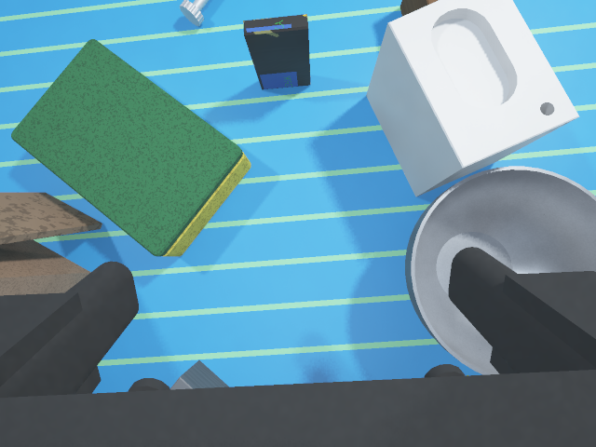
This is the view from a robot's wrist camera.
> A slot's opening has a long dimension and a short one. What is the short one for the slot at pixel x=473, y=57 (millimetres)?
24 millimeters
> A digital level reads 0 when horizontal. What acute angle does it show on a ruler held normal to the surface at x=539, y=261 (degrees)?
47°
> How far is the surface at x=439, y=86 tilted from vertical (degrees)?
90°
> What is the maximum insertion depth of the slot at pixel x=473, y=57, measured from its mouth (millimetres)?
6 millimeters
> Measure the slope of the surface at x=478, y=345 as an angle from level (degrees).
55°
